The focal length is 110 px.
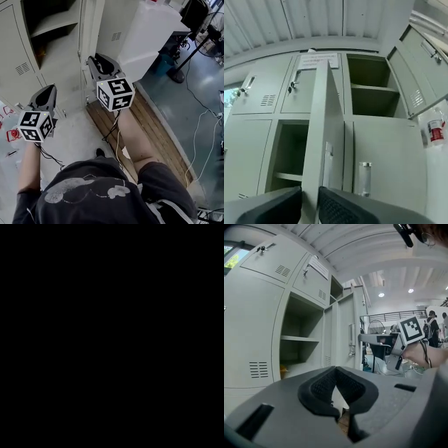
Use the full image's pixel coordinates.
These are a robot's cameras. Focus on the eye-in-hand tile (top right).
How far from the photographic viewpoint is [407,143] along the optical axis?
0.374m

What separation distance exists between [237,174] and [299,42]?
1716mm

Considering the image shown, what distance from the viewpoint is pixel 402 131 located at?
15.68 inches

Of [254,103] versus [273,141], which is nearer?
[273,141]

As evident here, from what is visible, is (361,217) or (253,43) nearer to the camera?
(361,217)

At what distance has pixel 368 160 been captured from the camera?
1.096 feet

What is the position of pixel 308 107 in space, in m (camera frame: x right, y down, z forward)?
(-0.108, -0.019, 0.429)

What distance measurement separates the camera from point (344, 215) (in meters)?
0.059

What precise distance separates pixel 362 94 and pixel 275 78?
47.6 cm

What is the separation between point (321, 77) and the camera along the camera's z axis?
15.1cm

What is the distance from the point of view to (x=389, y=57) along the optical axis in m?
0.639

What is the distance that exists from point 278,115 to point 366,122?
0.352m

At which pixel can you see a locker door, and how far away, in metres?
[323, 112], 0.127 metres

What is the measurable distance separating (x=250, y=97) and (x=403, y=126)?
0.717m

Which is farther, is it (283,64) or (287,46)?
(287,46)

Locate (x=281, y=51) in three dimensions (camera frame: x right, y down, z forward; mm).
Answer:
(-757, -935, 1405)

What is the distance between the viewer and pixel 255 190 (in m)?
0.242

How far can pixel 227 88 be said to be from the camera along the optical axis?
1542mm
